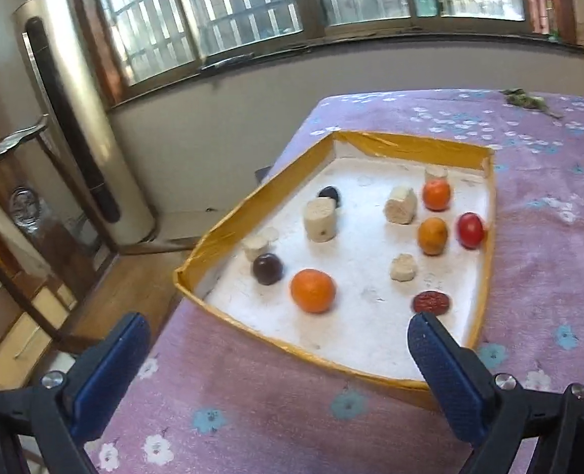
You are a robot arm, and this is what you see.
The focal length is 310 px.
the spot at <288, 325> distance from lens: 23.4 cm
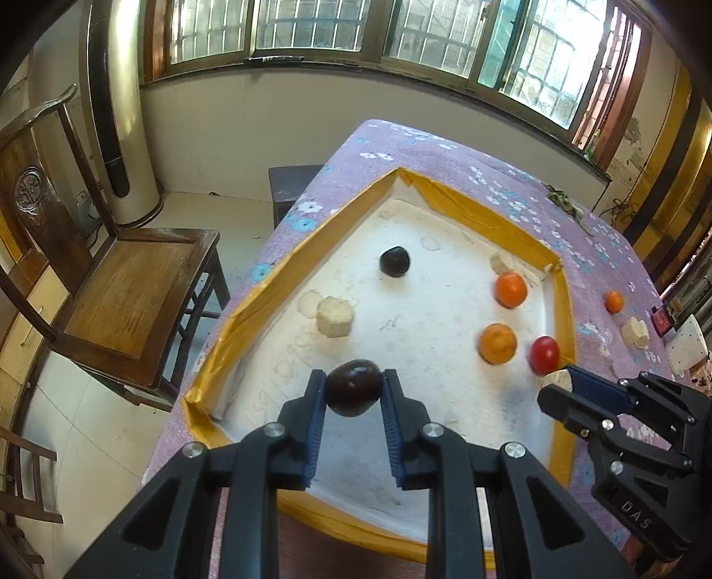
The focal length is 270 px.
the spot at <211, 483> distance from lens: 6.2 cm
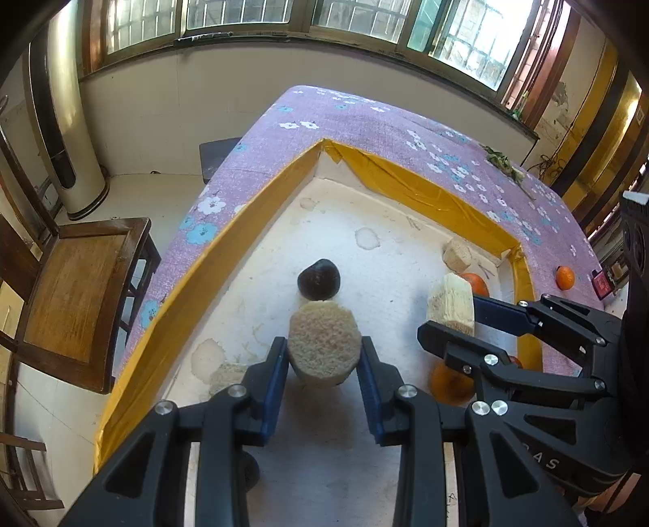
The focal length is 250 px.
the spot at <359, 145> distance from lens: 30.4 cm
